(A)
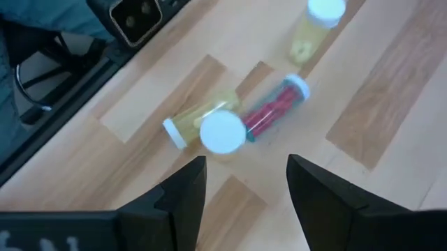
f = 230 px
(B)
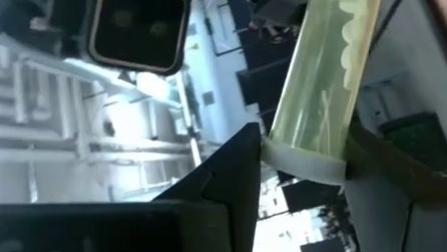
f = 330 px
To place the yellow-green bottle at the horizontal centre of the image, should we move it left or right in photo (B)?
left

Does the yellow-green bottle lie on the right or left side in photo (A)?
right

